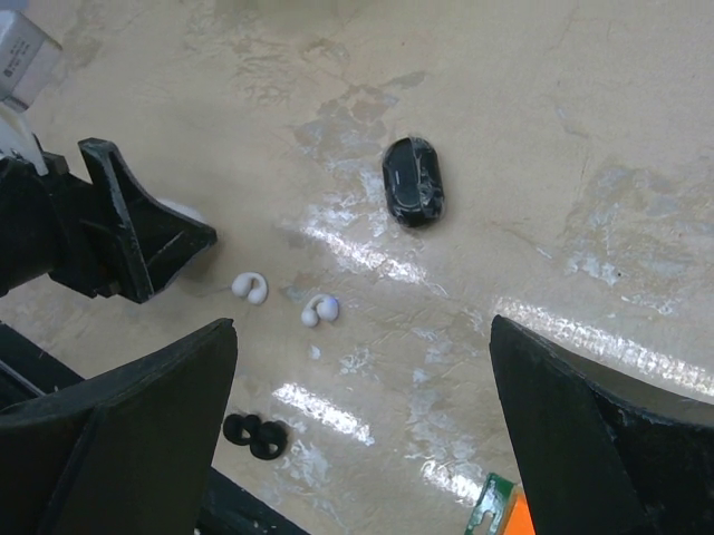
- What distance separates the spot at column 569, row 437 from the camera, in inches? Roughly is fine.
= 4
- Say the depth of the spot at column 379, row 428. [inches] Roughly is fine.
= 11
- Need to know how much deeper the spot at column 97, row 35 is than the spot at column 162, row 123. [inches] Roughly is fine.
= 3
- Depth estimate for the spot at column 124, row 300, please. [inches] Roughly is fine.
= 15
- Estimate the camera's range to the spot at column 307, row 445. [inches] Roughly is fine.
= 12
